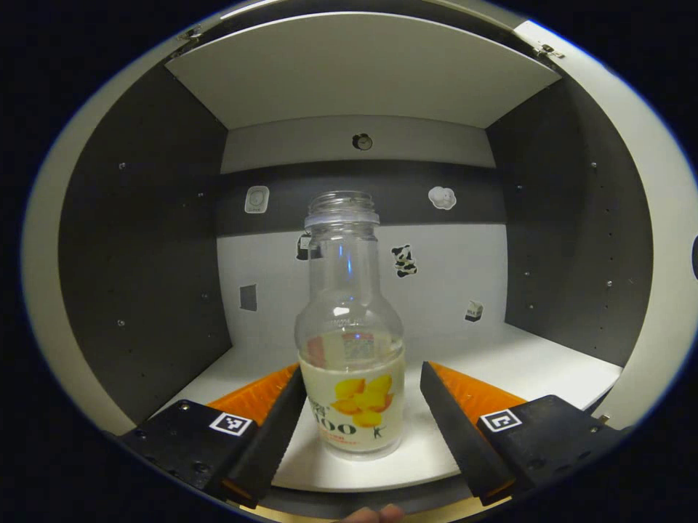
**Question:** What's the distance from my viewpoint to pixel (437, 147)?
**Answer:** 33.5 cm

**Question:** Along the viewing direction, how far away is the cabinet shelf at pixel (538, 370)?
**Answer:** 17.4 cm

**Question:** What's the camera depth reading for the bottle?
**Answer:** 10.4 cm

